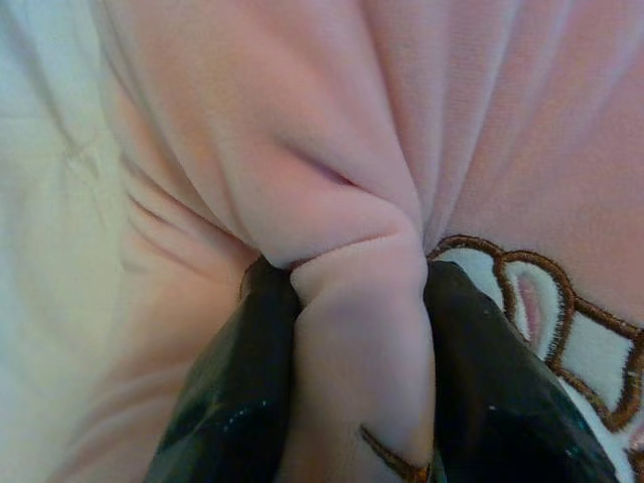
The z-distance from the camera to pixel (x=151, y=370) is 10.2 cm.
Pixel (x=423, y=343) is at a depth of 6.6 cm.
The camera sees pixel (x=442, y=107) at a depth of 7.6 cm.
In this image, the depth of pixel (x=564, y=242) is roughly 8.5 cm.
